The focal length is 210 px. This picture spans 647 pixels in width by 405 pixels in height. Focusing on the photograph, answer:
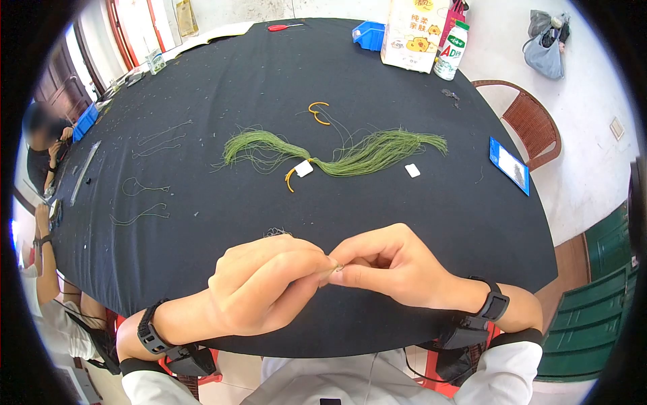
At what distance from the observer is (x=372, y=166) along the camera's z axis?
0.282m

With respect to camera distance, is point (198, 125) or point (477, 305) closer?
point (477, 305)

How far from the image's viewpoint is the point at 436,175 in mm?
288

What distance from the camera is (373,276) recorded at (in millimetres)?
143

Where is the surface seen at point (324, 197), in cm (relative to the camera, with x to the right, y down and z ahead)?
(-0.7, -1.4, 25.9)

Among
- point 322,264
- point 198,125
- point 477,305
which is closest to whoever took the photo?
point 322,264

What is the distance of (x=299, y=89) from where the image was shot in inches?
13.93

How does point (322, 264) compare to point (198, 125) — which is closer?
point (322, 264)

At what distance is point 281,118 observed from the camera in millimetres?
315

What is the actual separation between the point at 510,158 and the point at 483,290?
0.360 m

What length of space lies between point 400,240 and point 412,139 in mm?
228

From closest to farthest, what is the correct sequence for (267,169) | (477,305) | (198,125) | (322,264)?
(322,264) → (477,305) → (267,169) → (198,125)

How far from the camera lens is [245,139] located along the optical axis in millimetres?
289

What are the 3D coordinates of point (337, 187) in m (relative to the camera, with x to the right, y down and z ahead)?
(0.011, -0.027, 0.267)

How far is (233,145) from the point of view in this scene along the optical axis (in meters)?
0.282

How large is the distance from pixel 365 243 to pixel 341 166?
5.92 inches

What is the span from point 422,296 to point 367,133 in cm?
25.5

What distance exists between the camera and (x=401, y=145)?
0.994 feet

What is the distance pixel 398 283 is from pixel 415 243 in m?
0.036

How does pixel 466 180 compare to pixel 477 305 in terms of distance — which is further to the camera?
pixel 466 180

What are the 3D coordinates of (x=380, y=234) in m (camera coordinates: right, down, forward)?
(0.040, 0.020, 0.156)

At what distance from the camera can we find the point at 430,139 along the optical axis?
12.37 inches

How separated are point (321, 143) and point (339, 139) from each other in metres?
0.028
